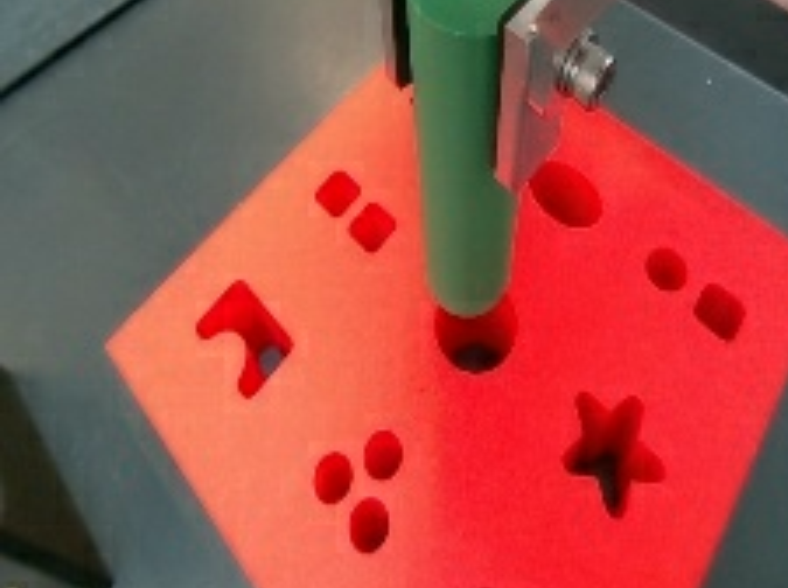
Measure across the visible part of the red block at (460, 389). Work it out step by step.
Actual size ≈ 24.6 cm
Opposite edges: (176, 270), (734, 505)
Size in the image = √((734 − 176)² + (505 − 270)²) = 605 px
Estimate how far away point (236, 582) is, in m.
0.239
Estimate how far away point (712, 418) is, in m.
0.212
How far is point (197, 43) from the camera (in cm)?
41.0
